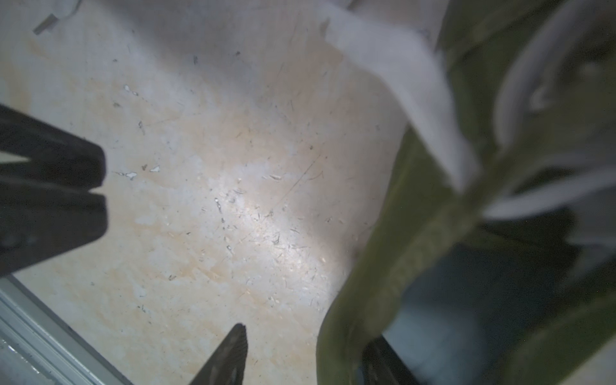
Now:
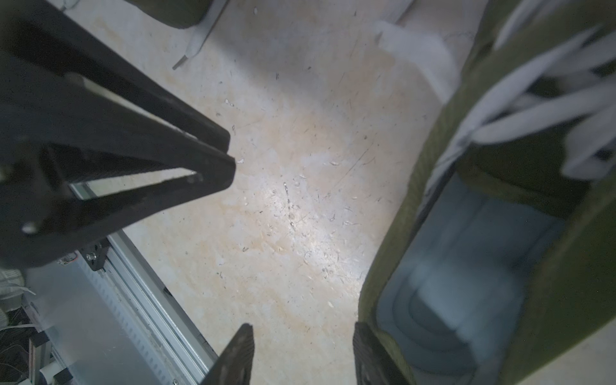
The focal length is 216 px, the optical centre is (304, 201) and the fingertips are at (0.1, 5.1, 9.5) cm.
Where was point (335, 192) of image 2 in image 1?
[278, 210]
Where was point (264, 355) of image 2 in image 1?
out of view
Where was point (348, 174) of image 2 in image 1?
[292, 190]
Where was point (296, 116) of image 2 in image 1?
[224, 116]
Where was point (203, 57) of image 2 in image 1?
[83, 21]
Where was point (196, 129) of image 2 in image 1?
[26, 145]
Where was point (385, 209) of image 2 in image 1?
[335, 231]
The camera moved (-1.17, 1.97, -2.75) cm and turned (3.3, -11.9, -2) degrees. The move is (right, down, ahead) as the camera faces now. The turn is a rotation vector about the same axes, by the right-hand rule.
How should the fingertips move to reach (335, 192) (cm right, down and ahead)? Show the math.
In image 1: (278, 210)
Lens distortion: small
Corrected for the turn = (278, 210) rotated by (-3.3, 11.9, 2) degrees = (323, 222)
Shift in y = 222 - 192 = 30 px
Pixels from centre = 222 - 201 = 21 px
Depth = (focal length * move down - pixels from centre * move ahead) / shift = (216 * 1.97 - 21 * (-2.75)) / 30 = (425.52 - (-57.75)) / 30 = 483.27 / 30 = 16.1 cm
Right of the camera = (x - centre x) * depth / focal length = (335 - 304) * 16.1 / 216 = 2.3 cm
Down from the camera = (y - centre y) * depth / focal length = (192 - 201) * 16.1 / 216 = -0.7 cm
Offset = (right, down, depth) - fingertips = (2.3, -0.7, 16.1) - (0.1, 5.1, 9.5) = (2.2, -5.8, 6.6) cm
Is that point where the fingertips would close? no
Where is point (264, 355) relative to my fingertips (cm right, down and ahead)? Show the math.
In image 1: out of view, so can't triangulate
Estimated depth ≈ 23.4 cm
Right of the camera ≈ -4.3 cm
Down from the camera ≈ 15.4 cm
Offset = (right, down, depth) - fingertips = (-4.3, 15.4, 23.4) - (0.1, 5.1, 9.5) = (-4.4, 10.3, 13.9) cm
Is that point where the fingertips would close? no
